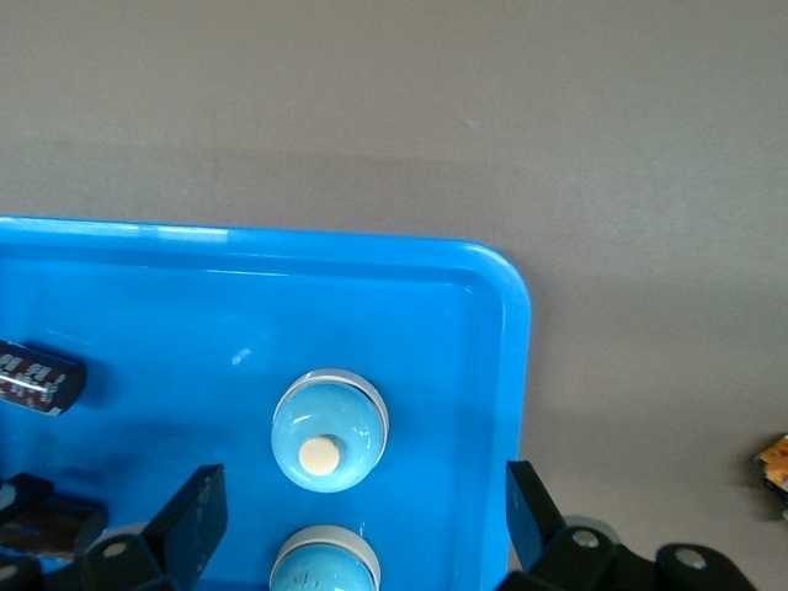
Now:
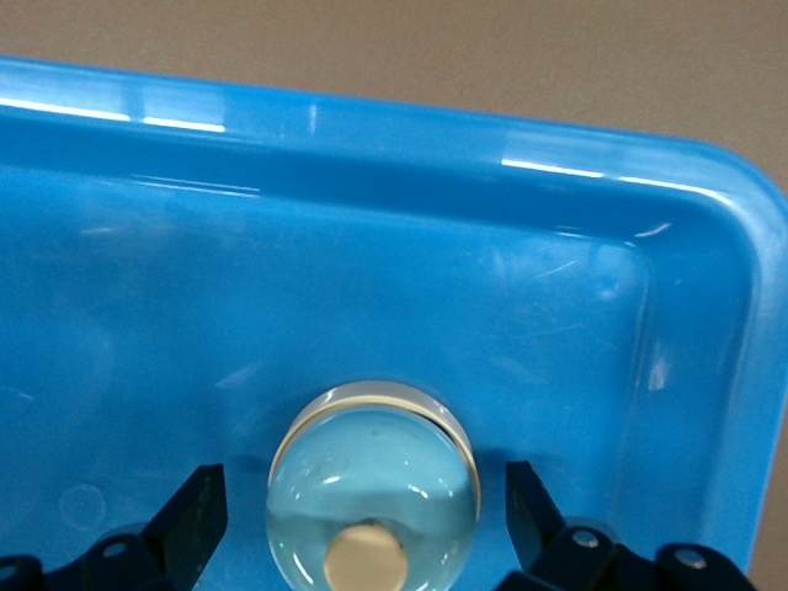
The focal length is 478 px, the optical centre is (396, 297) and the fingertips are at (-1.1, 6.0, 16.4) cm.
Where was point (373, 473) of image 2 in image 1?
[325, 414]
